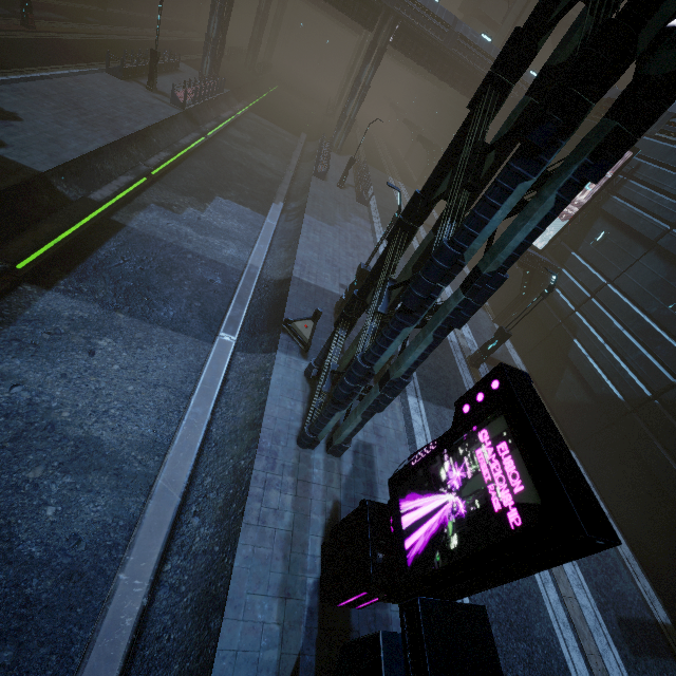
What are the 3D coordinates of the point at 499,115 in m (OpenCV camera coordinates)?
(15.61, -21.54, 32.75)

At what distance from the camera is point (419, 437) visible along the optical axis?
11.9m

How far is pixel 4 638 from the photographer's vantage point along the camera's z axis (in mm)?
5699

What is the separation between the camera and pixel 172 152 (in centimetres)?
1961

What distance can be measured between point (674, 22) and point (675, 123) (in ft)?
61.1

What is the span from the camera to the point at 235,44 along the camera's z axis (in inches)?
2327

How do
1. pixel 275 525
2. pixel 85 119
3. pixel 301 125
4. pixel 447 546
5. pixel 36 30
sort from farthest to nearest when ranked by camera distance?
1. pixel 301 125
2. pixel 36 30
3. pixel 85 119
4. pixel 275 525
5. pixel 447 546

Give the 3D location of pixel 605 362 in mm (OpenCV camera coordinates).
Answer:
(12545, 1163, 15836)

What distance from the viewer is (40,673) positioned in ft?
18.4

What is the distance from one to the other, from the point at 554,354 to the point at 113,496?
20.5 m

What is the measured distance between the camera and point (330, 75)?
7819 cm

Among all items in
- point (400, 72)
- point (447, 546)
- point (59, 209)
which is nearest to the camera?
point (447, 546)

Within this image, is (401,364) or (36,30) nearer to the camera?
(401,364)

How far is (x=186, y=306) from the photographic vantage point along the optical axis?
41.9 feet

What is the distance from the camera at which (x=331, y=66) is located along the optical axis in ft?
252

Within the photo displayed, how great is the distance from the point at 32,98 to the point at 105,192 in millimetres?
7362

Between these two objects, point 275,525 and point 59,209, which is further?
point 59,209

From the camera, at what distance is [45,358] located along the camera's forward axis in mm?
9156

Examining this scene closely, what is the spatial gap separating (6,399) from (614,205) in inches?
1037

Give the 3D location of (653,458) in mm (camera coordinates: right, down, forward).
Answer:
(12148, 4660, 13023)

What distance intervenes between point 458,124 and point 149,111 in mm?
35234

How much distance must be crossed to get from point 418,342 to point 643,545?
534 inches

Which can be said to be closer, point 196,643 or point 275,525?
point 196,643
